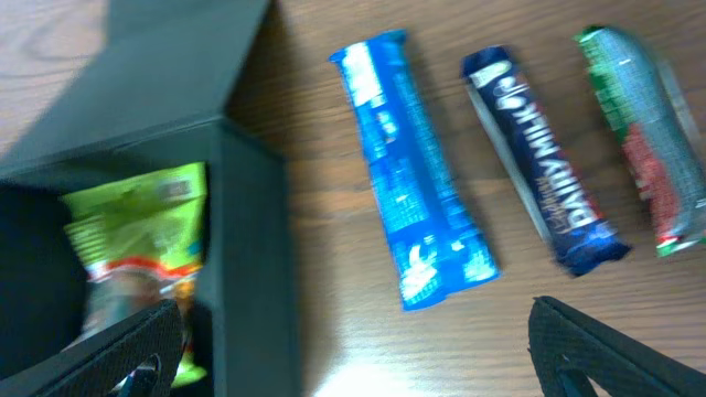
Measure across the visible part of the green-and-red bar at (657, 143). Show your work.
Real span ~ 12.4 cm
Edge pixels: (612, 27), (697, 243)
Span in pixels = sqrt((697 - 612)**2 + (243 - 27)**2) = 232 px
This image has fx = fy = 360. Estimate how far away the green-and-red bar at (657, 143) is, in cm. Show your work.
Depth = focal length * real span / span in pixels = 360 * 12.4 / 232 = 19.2 cm
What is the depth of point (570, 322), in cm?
7.5
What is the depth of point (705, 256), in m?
0.189
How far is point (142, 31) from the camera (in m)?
0.353
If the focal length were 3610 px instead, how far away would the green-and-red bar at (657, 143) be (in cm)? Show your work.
Depth = focal length * real span / span in pixels = 3610 * 12.4 / 232 = 192.9 cm
